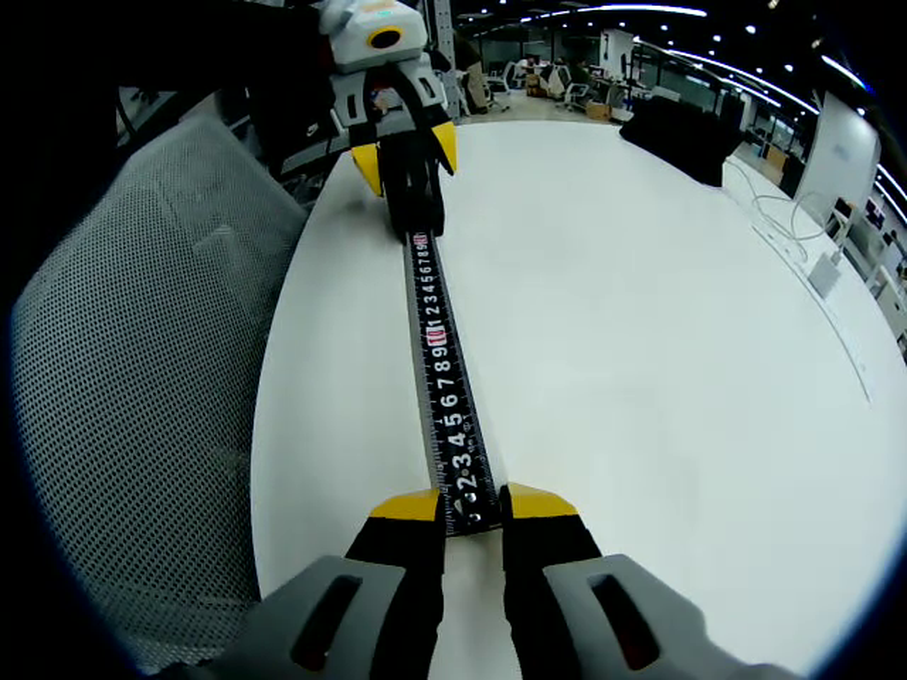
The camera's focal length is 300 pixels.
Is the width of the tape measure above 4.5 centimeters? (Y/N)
N
